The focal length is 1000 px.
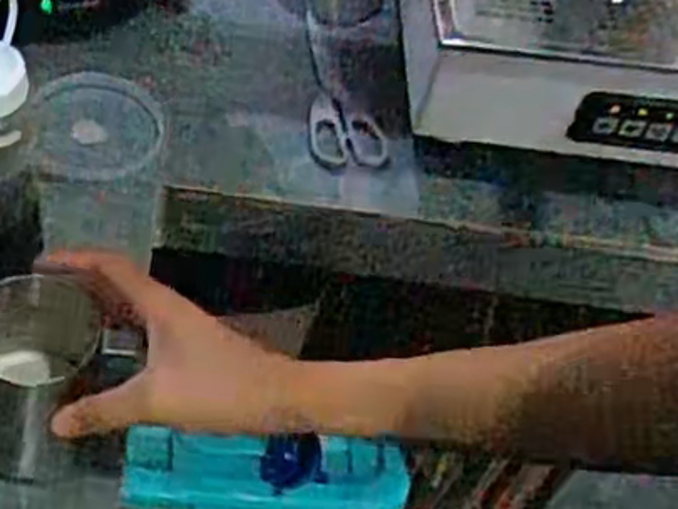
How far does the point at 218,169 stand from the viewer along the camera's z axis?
83.2 cm

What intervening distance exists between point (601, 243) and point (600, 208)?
2.8 cm

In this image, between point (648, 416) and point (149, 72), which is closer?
point (648, 416)

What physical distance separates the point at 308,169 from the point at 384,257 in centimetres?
9.8

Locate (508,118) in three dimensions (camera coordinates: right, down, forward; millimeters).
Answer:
(123, -106, 806)

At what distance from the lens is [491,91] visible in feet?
2.567

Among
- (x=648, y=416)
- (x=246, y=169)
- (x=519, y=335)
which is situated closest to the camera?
(x=648, y=416)

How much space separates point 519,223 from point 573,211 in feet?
0.142

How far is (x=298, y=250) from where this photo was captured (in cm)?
86.8

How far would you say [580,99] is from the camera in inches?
31.19

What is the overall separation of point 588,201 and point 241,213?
0.279 meters

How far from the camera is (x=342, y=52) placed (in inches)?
36.52

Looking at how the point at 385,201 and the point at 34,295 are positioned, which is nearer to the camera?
the point at 34,295

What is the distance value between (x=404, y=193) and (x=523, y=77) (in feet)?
0.475

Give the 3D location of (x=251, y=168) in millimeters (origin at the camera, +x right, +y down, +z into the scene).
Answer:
(-73, -72, 842)

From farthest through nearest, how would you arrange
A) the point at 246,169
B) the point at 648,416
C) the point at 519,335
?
the point at 519,335 → the point at 246,169 → the point at 648,416

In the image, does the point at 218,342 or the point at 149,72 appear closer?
the point at 218,342

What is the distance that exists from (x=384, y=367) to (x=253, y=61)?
40.3cm

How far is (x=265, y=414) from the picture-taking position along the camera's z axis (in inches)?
23.19

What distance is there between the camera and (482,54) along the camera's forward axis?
0.750 metres

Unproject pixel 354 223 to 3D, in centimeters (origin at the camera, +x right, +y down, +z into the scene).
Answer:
(0.9, -2.7, 86.0)

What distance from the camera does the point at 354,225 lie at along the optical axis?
2.826 feet

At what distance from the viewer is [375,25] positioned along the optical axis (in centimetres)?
95.6
